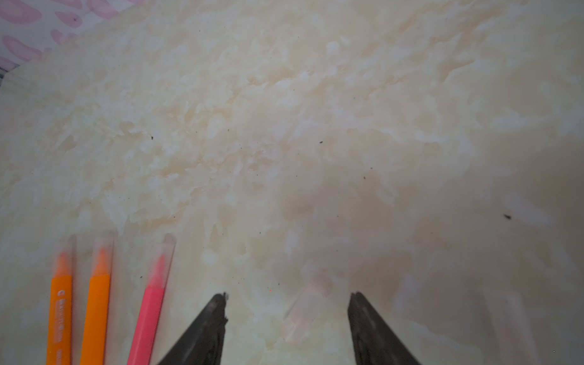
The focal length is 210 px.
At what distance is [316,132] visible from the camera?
0.189m

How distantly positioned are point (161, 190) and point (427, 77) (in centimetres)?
26.8

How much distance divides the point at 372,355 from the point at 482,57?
0.210 meters

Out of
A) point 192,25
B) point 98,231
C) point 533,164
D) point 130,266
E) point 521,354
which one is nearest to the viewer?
point 521,354

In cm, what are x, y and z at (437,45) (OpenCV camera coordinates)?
(12.0, -10.6, 18.0)

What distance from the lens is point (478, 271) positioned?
133 millimetres

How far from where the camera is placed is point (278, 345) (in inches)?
5.98

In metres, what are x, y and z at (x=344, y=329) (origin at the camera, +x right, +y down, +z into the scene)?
(0.035, 0.093, 0.144)

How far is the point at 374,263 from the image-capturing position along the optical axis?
0.150m

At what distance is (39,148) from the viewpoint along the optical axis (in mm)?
312

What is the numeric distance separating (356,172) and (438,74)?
0.322ft

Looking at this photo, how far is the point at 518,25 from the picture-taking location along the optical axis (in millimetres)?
166

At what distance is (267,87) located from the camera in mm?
219

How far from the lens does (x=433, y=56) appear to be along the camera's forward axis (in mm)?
179

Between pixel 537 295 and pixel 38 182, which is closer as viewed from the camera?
pixel 537 295

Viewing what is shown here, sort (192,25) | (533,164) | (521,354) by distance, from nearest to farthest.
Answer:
(521,354), (533,164), (192,25)

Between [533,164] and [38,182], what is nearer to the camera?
[533,164]

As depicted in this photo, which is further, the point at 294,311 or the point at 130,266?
the point at 130,266

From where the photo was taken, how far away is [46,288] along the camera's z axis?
0.757ft

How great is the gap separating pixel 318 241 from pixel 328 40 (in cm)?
18.2

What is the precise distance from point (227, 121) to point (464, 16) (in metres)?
0.225

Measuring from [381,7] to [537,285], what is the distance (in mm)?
233

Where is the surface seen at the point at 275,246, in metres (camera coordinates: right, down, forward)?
(-0.013, 0.049, 0.172)
